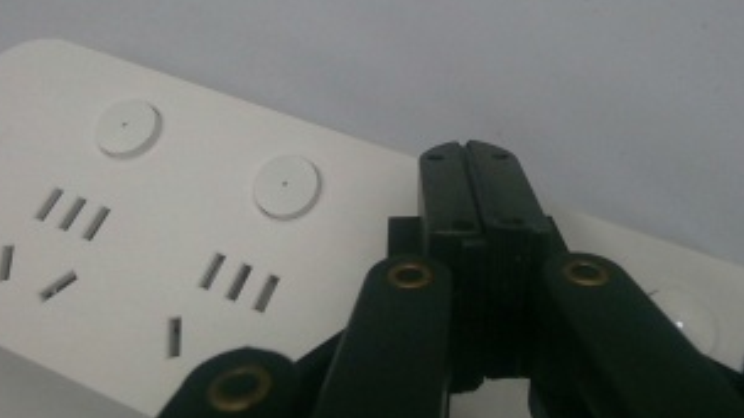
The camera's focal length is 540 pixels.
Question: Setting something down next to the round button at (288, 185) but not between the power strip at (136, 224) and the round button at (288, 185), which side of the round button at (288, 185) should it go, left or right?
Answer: right

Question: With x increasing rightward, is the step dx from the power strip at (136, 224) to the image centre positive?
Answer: yes

